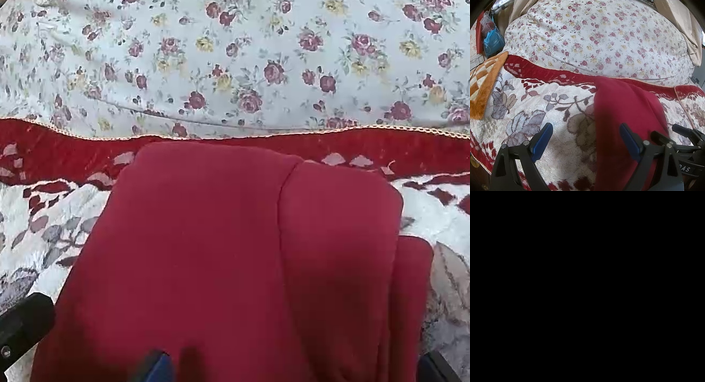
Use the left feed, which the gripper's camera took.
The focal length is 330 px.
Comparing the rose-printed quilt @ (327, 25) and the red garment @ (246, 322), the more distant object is the rose-printed quilt.
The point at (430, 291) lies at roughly 6.8 inches from the camera.
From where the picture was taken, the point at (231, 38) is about 15.9 inches away.
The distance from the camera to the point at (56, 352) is 5.3 inches.
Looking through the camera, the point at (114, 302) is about 5.8 inches away.
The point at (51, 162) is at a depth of 19.0 inches.
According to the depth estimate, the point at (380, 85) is 13.9 inches from the camera.
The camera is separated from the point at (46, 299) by 5.1 inches.
